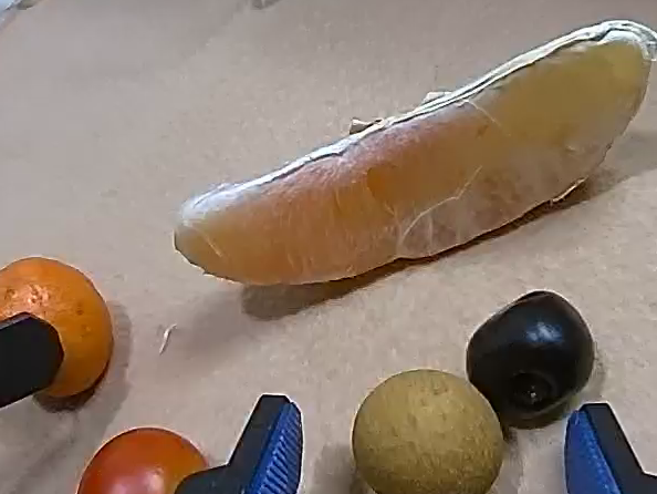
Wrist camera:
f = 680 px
Please say whether the tan longan appears left or right of the dark round fruit at [529, 357] in the photo. left
in the photo, does the red tomato at [134, 482] have to go down or up to get to the peeled pomelo segment? up
To place the dark round fruit at [529, 357] at the peeled pomelo segment, which direction across the image would it travel, left or right? left
Toward the red tomato at [134, 482]: must the dark round fruit at [529, 357] shift left or right in the frame? left
